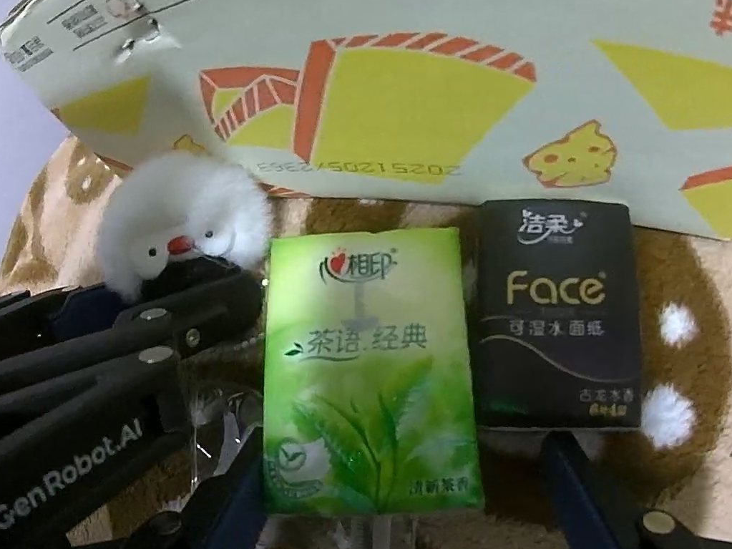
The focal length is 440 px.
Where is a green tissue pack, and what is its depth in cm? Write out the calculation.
Pixel: (368, 394)
Edge pixels: (357, 233), (375, 513)
Size in the image = sqrt((375 - 357)**2 + (513 - 233)**2) = 281 px
Real size ~ 7.1 cm
Distance = focal length * real size / size in the image = 440 * 7.1 / 281 = 11.1 cm
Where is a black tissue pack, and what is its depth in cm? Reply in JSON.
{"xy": [559, 304], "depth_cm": 11.0}
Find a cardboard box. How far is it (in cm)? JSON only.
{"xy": [642, 26], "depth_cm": 6.1}
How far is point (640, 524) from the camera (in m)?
0.072
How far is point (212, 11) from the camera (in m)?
0.072
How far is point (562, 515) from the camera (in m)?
0.095
